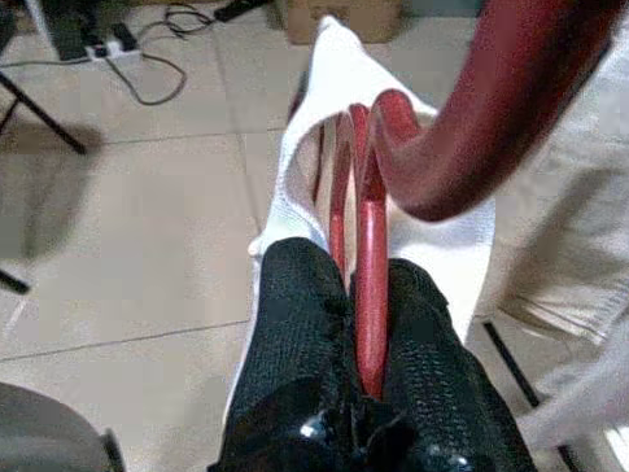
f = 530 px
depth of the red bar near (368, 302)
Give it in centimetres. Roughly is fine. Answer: About 7 centimetres.
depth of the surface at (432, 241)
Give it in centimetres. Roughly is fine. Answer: About 12 centimetres.
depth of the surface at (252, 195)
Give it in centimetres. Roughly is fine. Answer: About 121 centimetres.
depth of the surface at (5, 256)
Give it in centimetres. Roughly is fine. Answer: About 104 centimetres.
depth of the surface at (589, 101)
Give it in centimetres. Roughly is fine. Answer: About 43 centimetres.
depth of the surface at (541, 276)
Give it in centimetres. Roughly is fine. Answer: About 56 centimetres.
